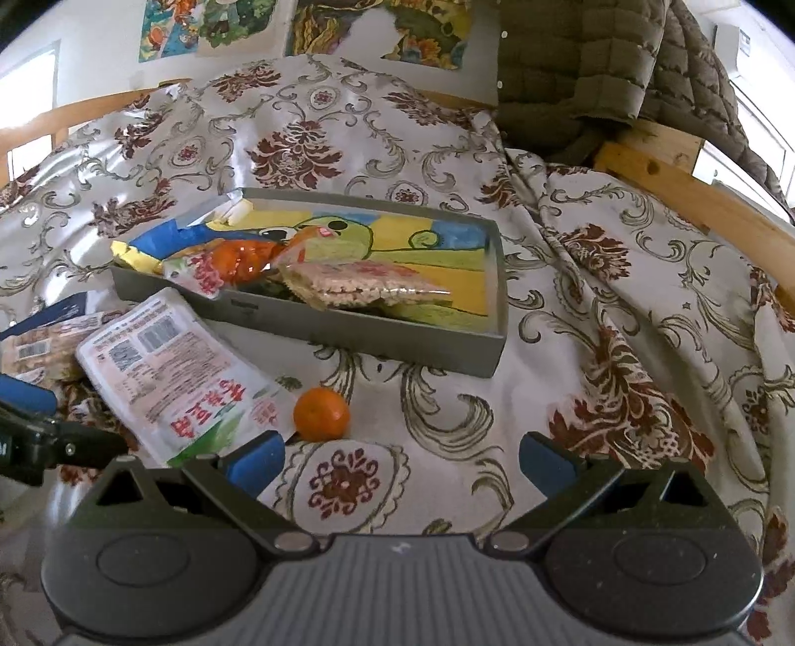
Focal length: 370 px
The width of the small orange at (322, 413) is 3.5 cm.
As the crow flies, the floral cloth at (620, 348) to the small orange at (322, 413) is 22.3 cm.
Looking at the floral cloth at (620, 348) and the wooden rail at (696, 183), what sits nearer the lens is the floral cloth.
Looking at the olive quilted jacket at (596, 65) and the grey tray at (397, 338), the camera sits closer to the grey tray.
